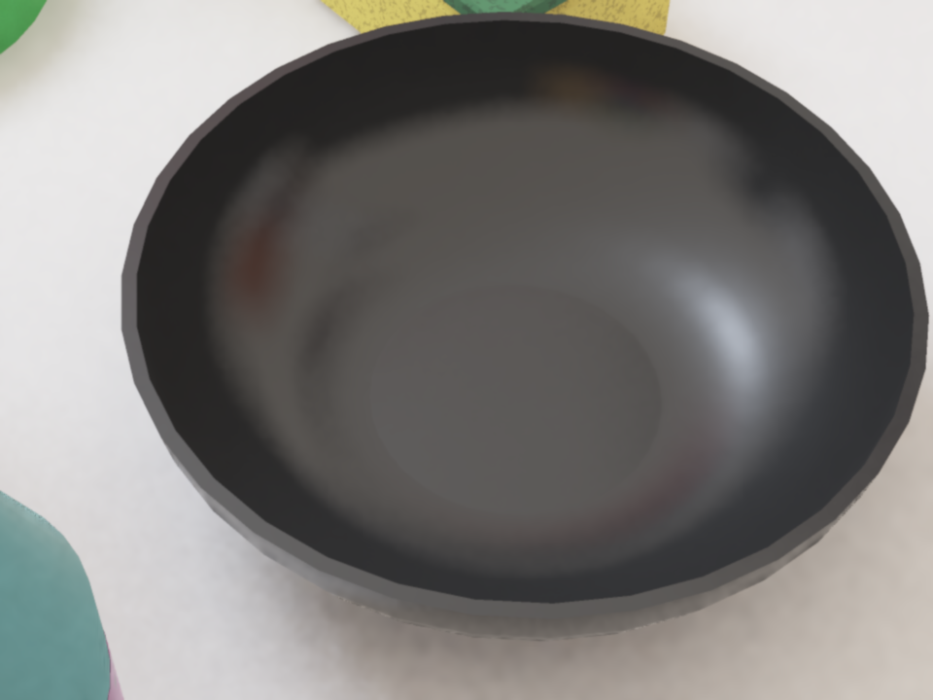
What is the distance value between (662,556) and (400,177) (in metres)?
0.114

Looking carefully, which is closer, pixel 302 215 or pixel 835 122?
pixel 302 215

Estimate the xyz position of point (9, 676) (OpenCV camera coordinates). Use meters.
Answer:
(-0.056, 0.040, 0.204)

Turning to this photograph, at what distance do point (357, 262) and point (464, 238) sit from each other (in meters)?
0.027

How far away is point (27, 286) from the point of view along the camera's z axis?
0.389 m

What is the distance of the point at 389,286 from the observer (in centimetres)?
38.5

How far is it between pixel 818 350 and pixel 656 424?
0.124 ft

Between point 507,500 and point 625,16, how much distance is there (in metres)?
0.145

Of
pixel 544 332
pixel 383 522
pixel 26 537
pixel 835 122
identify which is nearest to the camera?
pixel 26 537

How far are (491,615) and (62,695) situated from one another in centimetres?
9.2

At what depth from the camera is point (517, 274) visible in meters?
0.389

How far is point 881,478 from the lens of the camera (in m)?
0.359

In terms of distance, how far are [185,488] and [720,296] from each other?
12.6 cm

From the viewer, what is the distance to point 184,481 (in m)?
0.355

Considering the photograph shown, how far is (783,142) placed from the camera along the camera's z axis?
373mm

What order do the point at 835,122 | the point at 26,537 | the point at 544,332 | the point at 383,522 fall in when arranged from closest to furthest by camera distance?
the point at 26,537 < the point at 383,522 < the point at 544,332 < the point at 835,122

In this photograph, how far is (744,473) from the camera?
1.140 feet

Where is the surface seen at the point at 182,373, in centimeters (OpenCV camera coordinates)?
(-5.8, 0.5, 34.1)

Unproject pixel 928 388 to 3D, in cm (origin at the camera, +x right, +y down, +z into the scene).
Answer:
(10.3, 0.9, 37.5)

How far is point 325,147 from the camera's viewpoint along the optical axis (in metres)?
0.384

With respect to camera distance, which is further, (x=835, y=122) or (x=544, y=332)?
(x=835, y=122)

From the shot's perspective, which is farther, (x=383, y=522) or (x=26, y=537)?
(x=383, y=522)

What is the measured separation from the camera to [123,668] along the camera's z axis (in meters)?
0.326
